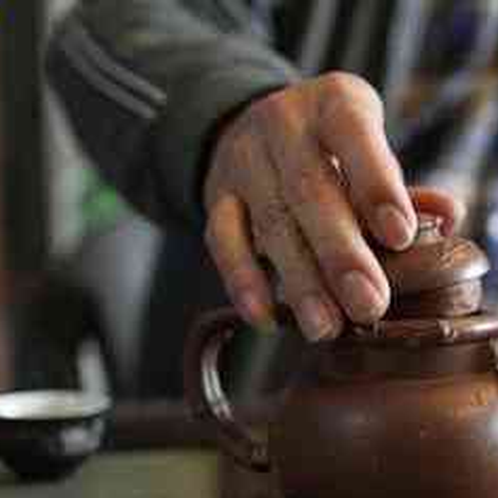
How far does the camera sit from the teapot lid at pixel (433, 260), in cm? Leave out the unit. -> 85.7
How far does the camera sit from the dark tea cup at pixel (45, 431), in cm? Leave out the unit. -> 98.9
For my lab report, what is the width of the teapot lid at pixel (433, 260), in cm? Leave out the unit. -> 4.6
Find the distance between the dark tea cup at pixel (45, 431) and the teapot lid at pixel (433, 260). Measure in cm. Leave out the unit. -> 25.6
